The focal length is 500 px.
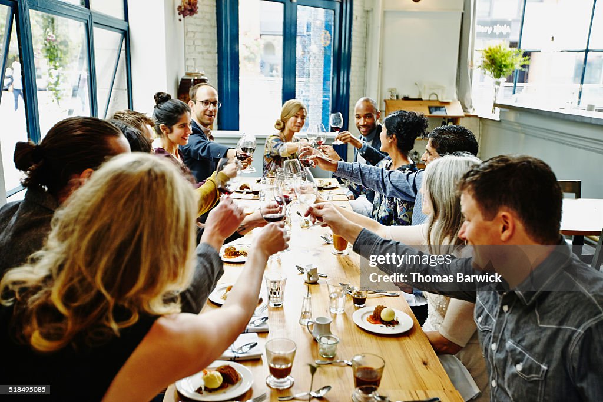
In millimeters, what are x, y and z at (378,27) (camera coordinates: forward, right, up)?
(7121, 1089, 2453)

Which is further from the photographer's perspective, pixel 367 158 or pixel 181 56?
pixel 181 56

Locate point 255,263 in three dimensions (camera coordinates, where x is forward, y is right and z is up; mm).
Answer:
(1410, -128, -175)

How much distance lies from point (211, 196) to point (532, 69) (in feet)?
22.8

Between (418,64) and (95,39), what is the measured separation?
467 centimetres

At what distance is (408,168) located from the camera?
329cm

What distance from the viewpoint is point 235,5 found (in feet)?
20.7

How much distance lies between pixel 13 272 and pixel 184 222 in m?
0.37

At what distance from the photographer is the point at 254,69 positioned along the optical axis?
6.71 metres

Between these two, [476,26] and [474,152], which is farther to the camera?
[476,26]

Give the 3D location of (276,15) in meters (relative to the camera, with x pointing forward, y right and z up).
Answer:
(6.64, -0.33, 2.45)

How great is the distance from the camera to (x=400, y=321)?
1.76 meters

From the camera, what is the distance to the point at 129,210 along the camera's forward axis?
0.99 metres

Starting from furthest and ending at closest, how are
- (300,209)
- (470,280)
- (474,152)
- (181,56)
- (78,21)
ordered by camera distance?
(181,56) → (78,21) → (474,152) → (300,209) → (470,280)

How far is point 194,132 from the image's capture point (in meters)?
4.01

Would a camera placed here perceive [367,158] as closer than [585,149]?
Yes

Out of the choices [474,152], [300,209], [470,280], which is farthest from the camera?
[474,152]

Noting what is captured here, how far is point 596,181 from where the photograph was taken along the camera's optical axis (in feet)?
15.7

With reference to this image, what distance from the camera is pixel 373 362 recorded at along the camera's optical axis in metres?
1.32

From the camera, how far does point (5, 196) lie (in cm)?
228

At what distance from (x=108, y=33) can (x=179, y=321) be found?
4.19 metres

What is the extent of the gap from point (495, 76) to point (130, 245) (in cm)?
722

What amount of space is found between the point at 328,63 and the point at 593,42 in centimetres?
349
